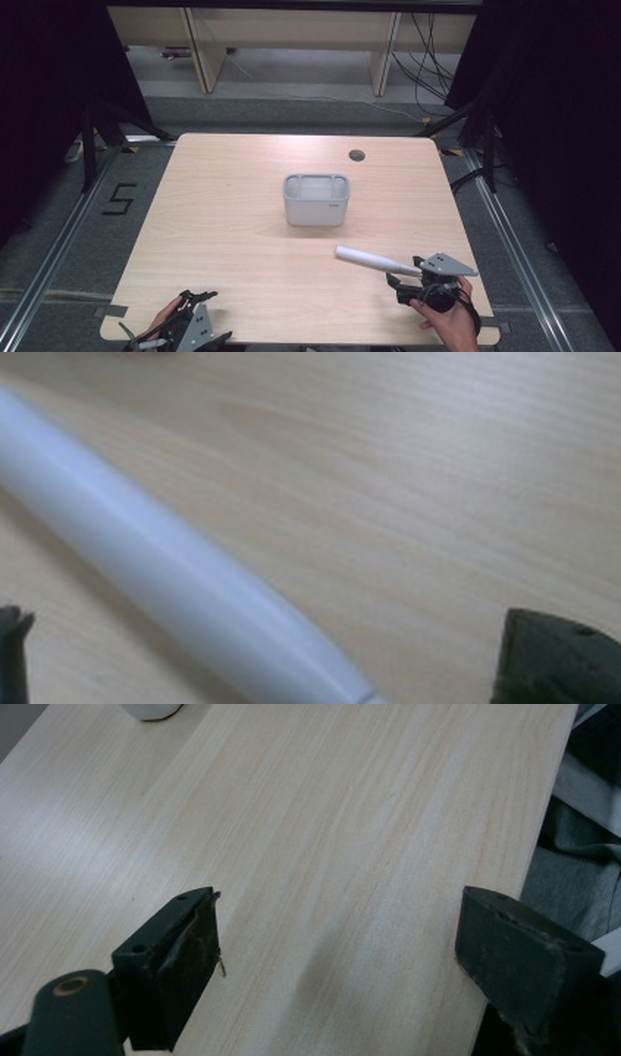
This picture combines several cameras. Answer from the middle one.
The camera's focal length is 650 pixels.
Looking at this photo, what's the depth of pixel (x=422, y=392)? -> 9.8 inches.
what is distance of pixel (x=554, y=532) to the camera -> Around 8.1 inches.
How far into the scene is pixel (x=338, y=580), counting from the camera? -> Pixel (x=338, y=580) sits about 7.2 inches away.
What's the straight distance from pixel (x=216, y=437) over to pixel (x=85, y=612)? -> About 3.2 inches apart.
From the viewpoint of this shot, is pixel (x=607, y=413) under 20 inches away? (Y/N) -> Y
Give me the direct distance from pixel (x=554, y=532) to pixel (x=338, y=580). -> They're about 2.6 inches apart.
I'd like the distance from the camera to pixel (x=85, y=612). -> Around 6.6 inches.
